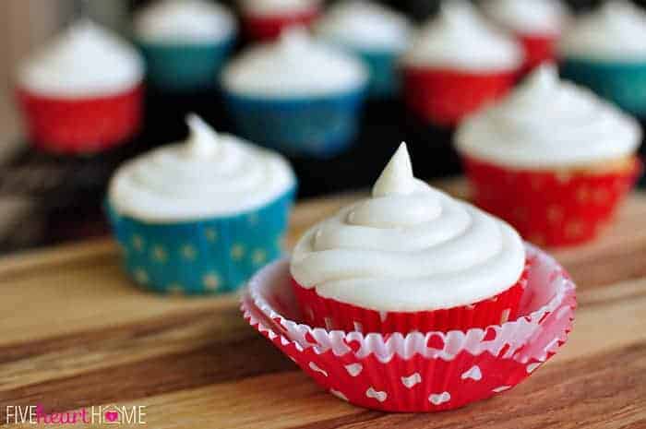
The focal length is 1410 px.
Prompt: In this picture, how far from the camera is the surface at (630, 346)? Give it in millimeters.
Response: 450mm

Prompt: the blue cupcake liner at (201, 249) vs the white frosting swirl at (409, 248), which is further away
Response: the blue cupcake liner

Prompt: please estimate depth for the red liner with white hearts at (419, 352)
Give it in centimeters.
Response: 39.7cm

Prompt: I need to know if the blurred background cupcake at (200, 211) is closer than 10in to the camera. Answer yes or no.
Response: no

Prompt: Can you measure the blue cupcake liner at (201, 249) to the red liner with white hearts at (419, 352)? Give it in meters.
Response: 0.126m

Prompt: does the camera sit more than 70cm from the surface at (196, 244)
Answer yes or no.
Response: no

